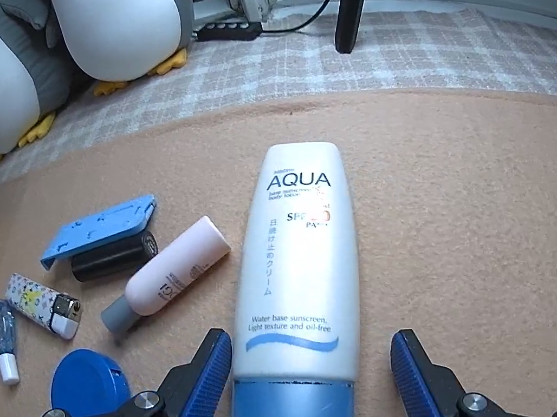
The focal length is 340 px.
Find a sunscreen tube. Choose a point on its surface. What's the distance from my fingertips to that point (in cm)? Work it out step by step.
Where the fingertips would meet: at (312, 341), depth ~ 12.9 cm
Sunscreen tube: at (295, 274), depth ~ 11.6 cm
Ahead = object depth - fingertip depth = 11.6 - 12.9 = -1.3 cm
Right of the fingertips ~ -0.6 cm
Down from the fingertips ~ -2.8 cm
Distance = sqrt(ahead**2 + right**2 + down**2) = sqrt((-1.3)**2 + (-0.6)**2 + (-2.8)**2) = 3.1 cm
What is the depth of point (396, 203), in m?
0.159
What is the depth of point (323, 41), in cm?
24.1
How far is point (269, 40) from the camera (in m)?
0.253
